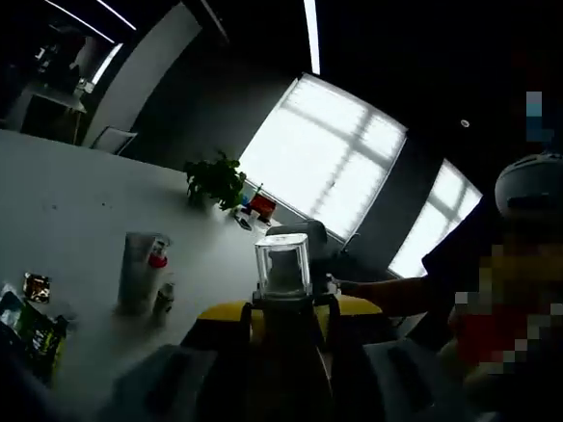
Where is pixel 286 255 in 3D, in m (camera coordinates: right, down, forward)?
(0.003, 0.024, 0.108)

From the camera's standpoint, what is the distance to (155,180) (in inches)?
40.14

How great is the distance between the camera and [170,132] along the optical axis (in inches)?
108.10

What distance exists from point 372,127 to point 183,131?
9.116 ft

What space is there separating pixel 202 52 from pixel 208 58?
0.221m

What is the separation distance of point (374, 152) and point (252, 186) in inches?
66.64

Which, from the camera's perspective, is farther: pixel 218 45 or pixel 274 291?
pixel 218 45

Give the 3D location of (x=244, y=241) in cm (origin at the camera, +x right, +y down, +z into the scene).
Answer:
(-19.5, 16.0, 105.0)

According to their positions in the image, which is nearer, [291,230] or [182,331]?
[291,230]

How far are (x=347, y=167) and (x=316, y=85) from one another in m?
1.303

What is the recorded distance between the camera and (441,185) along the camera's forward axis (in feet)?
7.239

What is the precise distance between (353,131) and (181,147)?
8.196ft

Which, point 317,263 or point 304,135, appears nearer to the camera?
point 317,263

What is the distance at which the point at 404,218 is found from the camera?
230.2cm

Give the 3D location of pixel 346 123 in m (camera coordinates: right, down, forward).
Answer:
(0.877, -1.172, 2.467)

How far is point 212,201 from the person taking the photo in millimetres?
1119

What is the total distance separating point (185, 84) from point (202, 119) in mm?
925

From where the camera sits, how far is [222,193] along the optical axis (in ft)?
3.429

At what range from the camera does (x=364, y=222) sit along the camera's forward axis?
7.850 ft

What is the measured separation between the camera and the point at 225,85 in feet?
8.653

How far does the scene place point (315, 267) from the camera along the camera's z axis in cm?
22.2

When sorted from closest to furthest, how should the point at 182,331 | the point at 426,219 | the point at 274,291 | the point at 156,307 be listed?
the point at 274,291 → the point at 156,307 → the point at 182,331 → the point at 426,219

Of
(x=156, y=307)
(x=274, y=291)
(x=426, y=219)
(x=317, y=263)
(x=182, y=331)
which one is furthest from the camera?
(x=426, y=219)
